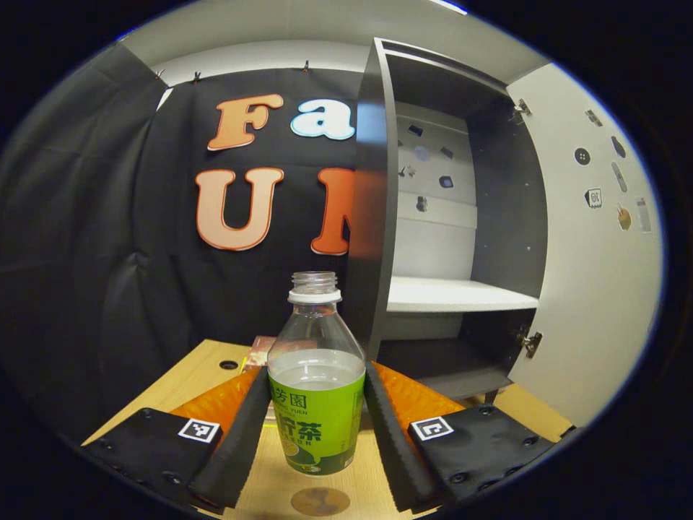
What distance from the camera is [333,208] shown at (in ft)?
2.176

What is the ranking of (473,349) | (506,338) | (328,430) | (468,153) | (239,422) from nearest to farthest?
(239,422) → (328,430) → (506,338) → (473,349) → (468,153)

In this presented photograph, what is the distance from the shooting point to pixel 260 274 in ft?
2.246

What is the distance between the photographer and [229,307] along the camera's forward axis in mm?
692

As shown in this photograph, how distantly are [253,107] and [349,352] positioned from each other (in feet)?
3.078

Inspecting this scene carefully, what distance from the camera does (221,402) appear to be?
0.081m

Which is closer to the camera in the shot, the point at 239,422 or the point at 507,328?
the point at 239,422

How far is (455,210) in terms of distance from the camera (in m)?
0.564

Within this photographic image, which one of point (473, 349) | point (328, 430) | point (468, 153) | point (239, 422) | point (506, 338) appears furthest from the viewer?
point (468, 153)

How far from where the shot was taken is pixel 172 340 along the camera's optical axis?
0.682 metres

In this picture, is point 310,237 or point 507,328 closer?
point 507,328

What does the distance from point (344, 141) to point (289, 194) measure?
27.6cm

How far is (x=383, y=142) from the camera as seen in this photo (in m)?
0.262

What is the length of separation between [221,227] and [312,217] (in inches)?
11.72

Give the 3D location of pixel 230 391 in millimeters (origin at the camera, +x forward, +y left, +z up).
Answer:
(94, 60, -81)

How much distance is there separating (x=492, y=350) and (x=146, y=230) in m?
1.133

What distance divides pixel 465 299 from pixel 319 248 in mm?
457

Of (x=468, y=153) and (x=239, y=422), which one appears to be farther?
(x=468, y=153)

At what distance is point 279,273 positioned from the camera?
688mm

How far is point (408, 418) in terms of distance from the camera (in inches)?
3.05

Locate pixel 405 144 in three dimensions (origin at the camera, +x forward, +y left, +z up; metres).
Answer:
(0.558, -0.174, 0.361)

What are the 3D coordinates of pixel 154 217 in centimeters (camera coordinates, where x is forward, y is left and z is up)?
(61.1, 68.6, 18.4)

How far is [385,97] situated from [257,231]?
22.19 inches
